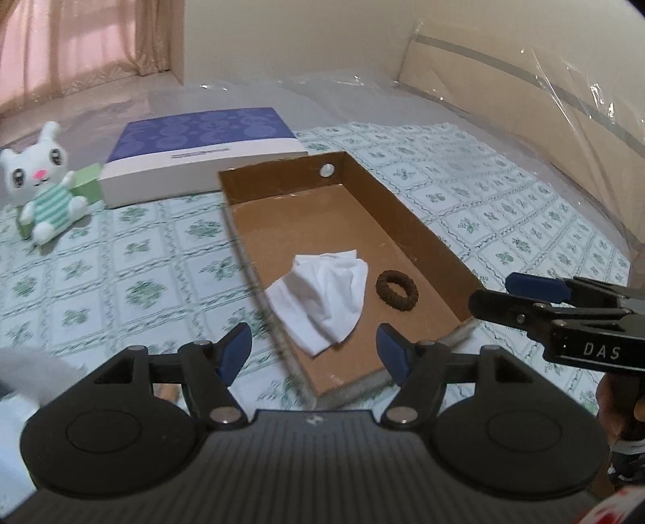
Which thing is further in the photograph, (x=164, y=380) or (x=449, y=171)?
(x=449, y=171)

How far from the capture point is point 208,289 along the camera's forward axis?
0.339m

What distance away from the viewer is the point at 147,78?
1.291 meters

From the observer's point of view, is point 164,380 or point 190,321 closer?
point 164,380

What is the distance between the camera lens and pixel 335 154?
18.79 inches

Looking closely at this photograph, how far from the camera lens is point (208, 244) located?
39.1 cm

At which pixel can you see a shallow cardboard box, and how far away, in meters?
(407, 214), 0.388 meters

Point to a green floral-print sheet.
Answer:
(133,258)

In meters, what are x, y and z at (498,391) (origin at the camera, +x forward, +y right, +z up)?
(0.061, 0.047, -0.035)

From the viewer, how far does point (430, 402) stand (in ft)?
0.210

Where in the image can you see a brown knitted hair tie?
(397, 290)

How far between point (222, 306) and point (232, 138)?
0.327 metres

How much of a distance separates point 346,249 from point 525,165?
89.2cm

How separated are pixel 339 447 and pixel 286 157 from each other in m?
0.483

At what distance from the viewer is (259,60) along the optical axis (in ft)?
3.699

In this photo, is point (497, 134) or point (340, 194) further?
point (497, 134)

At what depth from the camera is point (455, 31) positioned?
1.125 meters

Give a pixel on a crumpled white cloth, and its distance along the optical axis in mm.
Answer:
(327, 294), 300 mm

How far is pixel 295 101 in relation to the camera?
2.987ft

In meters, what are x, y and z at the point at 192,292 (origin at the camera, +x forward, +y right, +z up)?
(0.332, -0.146, -0.042)

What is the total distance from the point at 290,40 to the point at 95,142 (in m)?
0.987
